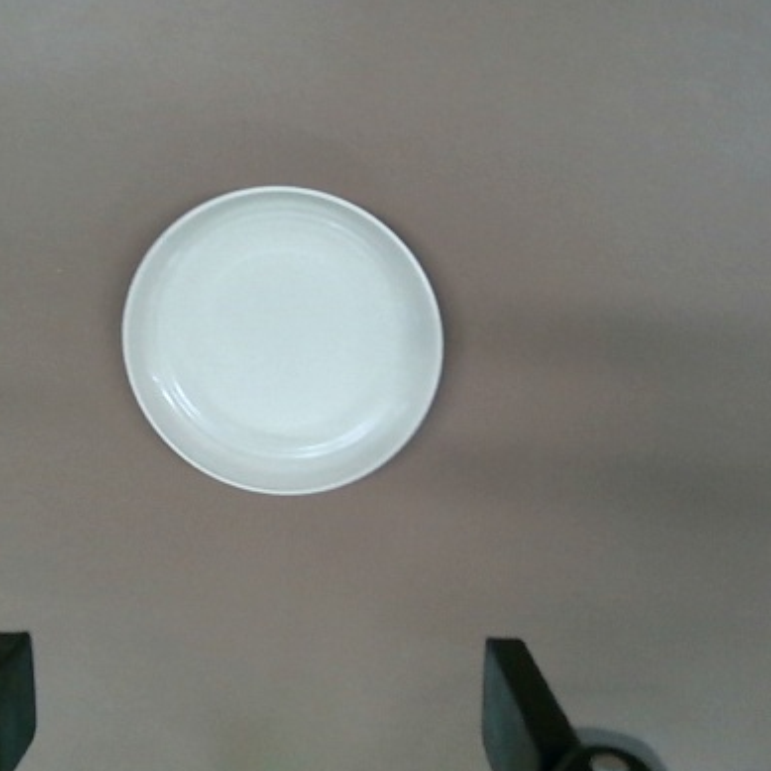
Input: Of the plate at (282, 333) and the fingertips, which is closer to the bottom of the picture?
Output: the fingertips
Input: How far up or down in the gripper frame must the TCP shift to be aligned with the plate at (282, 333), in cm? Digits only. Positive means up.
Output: 4.8
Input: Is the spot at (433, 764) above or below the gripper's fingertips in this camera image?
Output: below
